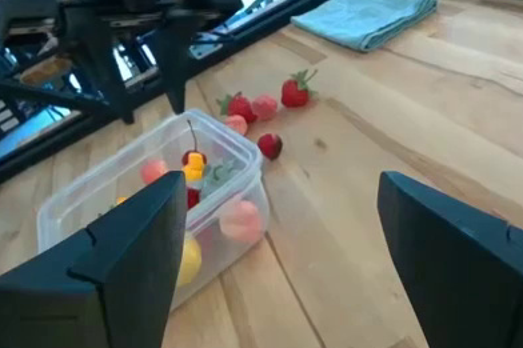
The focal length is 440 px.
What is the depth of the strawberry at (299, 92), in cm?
51.5
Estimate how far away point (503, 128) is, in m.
0.320
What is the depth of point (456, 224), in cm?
7.6
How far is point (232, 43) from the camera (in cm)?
74.1
